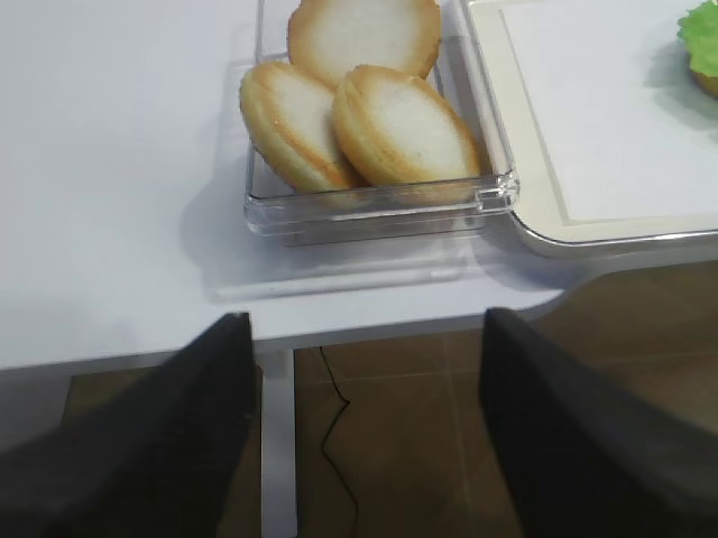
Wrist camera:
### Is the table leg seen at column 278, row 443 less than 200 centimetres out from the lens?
yep

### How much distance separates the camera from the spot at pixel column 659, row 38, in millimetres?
~390 millimetres

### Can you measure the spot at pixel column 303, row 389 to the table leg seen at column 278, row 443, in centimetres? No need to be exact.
~13 centimetres

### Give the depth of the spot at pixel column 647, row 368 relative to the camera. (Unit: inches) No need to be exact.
~42 inches

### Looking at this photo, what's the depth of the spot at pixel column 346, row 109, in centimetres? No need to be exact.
~27 centimetres

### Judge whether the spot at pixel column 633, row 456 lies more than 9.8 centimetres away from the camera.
nope

